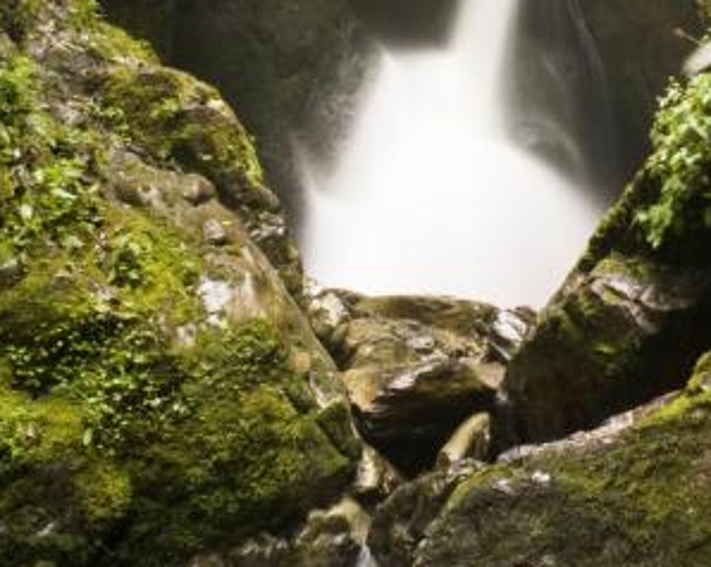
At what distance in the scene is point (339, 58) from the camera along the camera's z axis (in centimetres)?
1446

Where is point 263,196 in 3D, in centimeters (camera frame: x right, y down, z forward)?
(-71, -68, 894)

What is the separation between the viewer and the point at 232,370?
6.82m

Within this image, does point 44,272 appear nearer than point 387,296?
Yes

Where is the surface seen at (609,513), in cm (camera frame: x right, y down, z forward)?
(105, 95, 472)

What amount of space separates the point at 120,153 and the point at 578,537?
4635 mm

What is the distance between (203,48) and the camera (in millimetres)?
13242

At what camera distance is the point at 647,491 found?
15.5 ft

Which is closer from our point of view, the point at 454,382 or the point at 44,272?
the point at 44,272

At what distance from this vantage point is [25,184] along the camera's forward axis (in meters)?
7.21

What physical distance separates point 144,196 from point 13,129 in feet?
2.99

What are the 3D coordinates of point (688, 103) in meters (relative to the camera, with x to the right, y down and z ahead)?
(2.09, -1.13, 6.98)

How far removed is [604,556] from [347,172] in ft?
30.5

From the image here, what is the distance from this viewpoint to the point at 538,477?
16.0ft

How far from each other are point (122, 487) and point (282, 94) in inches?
320

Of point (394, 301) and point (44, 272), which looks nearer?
point (44, 272)

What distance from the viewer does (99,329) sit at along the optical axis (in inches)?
264

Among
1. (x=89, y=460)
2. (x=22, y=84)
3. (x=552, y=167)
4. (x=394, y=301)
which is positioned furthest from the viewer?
(x=552, y=167)

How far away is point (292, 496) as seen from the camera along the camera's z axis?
676 cm

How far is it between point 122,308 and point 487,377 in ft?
10.0

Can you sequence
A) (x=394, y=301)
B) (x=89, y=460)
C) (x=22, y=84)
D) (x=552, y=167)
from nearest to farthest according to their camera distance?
(x=89, y=460)
(x=22, y=84)
(x=394, y=301)
(x=552, y=167)

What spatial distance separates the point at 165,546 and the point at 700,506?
10.0ft

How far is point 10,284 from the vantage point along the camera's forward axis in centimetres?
675
